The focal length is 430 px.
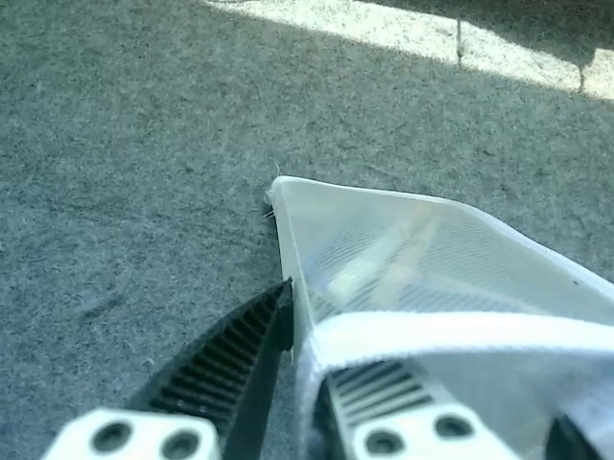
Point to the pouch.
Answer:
(441, 253)

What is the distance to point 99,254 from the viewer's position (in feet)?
0.906

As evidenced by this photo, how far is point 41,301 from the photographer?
0.267m

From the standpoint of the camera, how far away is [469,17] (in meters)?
0.336

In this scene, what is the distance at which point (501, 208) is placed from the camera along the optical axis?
0.984ft

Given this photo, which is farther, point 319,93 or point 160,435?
point 319,93

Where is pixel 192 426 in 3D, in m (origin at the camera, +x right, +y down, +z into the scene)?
(-0.019, 0.034, 0.074)

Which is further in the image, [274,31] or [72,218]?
[274,31]

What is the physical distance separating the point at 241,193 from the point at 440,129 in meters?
0.149

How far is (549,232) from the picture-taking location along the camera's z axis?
0.980ft

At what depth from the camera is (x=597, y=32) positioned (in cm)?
34.1

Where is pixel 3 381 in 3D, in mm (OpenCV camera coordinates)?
(-179, 90, 255)

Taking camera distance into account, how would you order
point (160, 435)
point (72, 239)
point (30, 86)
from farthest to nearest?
1. point (30, 86)
2. point (72, 239)
3. point (160, 435)

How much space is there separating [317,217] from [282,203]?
0.029 metres

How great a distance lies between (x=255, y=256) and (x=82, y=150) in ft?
0.447

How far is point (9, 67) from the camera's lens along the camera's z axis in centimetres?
30.1

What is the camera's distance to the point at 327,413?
0.086m

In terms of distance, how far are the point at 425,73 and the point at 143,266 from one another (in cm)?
24.1
